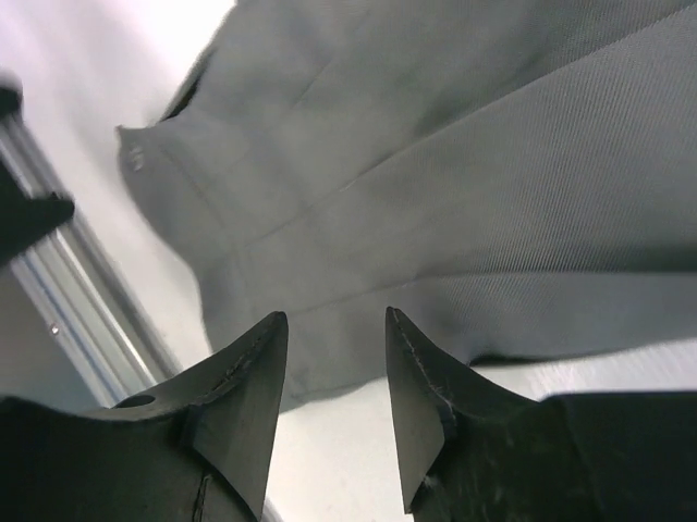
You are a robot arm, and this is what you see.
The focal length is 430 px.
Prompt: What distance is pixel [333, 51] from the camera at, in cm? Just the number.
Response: 17.3

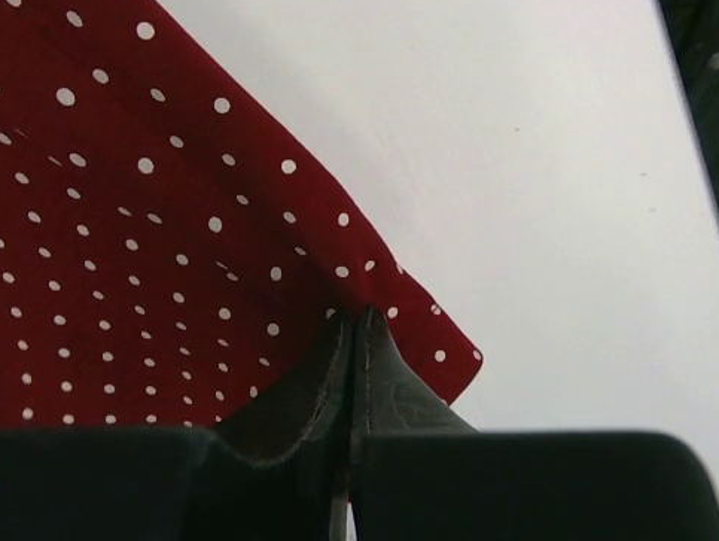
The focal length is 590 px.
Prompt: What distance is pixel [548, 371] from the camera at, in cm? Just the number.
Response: 27.5

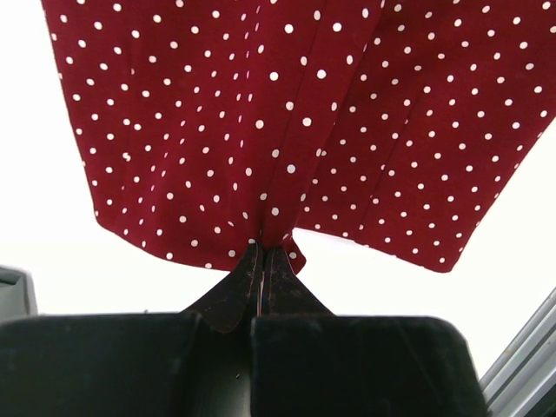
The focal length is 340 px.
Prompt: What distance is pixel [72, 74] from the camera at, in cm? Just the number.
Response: 16.9

